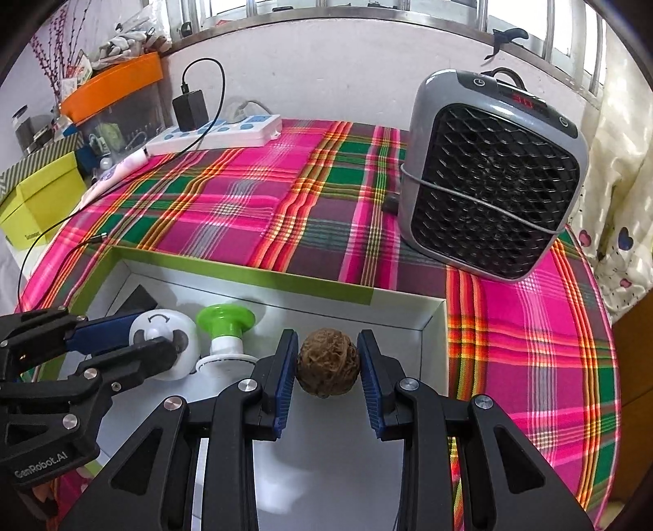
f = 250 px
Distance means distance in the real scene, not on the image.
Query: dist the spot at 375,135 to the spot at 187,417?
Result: 38.1 cm
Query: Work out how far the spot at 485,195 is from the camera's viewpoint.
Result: 11.7 cm
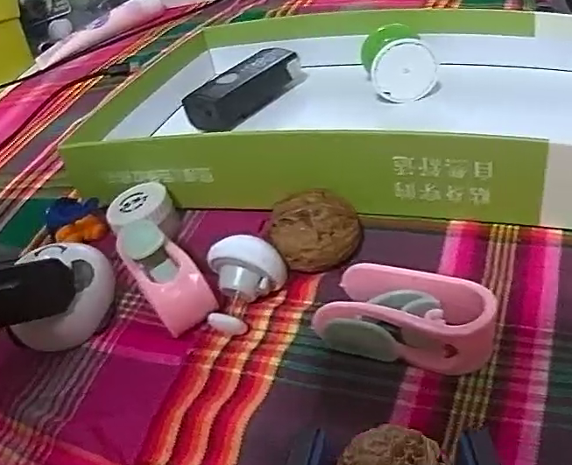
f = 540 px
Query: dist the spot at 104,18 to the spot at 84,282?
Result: 43.9 cm
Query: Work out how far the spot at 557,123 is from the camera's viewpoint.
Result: 22.3 cm
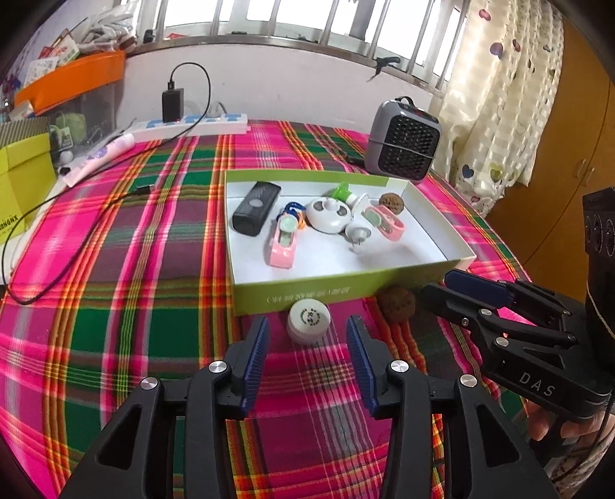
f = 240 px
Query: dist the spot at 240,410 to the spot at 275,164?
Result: 31.6 cm
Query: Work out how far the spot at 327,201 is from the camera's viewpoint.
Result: 23.1 cm
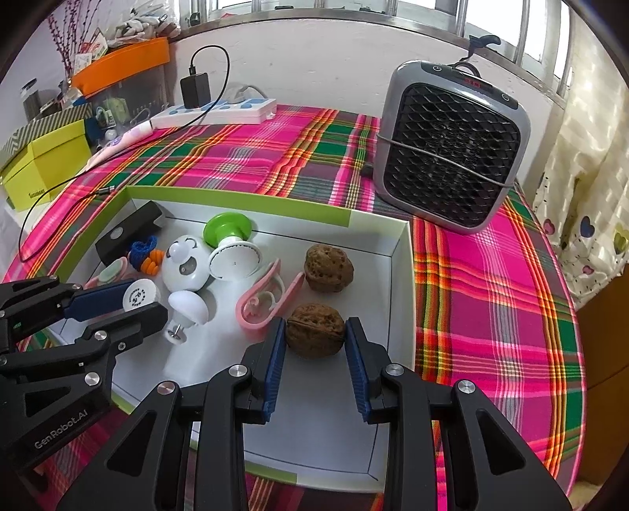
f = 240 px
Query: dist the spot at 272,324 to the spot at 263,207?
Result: 8.1 cm
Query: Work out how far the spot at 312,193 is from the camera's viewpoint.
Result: 21.2 cm
